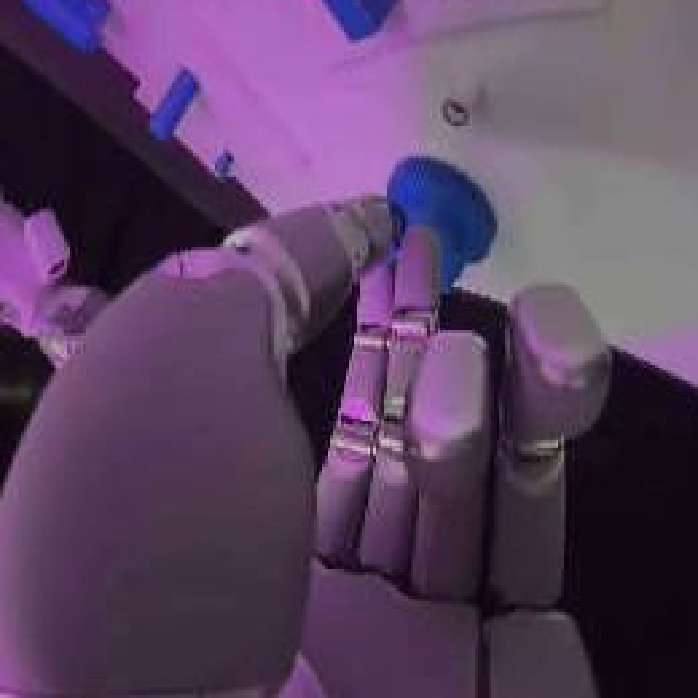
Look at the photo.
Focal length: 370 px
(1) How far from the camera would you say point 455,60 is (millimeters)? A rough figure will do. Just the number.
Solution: 110
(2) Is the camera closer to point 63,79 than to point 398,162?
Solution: nope
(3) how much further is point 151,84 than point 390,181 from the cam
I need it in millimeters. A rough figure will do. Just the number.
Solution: 48
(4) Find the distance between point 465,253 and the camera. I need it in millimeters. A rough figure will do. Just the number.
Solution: 175
